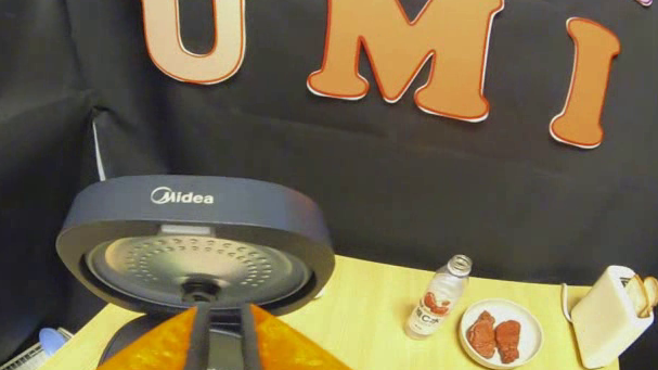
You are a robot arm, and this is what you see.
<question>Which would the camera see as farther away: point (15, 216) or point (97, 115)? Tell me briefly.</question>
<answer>From the camera's viewpoint, the farther of point (15, 216) and point (97, 115) is point (97, 115).</answer>
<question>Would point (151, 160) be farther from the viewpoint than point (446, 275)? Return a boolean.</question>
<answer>true</answer>
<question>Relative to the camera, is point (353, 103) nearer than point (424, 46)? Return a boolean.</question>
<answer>false</answer>
